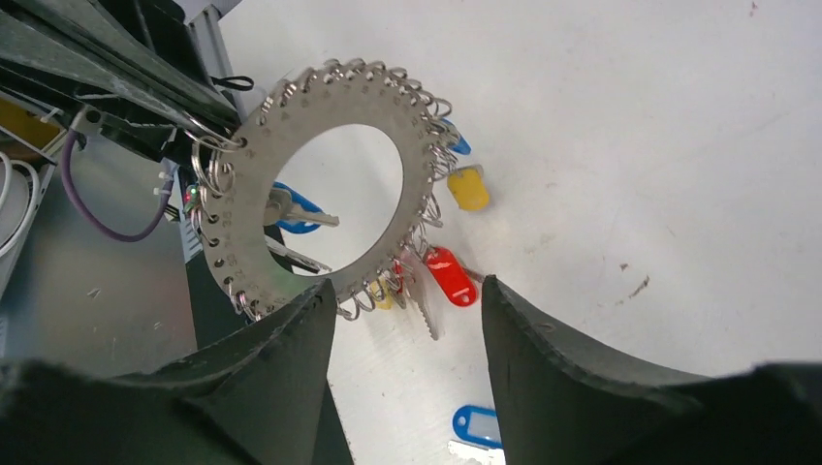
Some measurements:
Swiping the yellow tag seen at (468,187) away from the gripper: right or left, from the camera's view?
Right

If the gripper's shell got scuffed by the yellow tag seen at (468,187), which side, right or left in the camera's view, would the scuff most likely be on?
Right

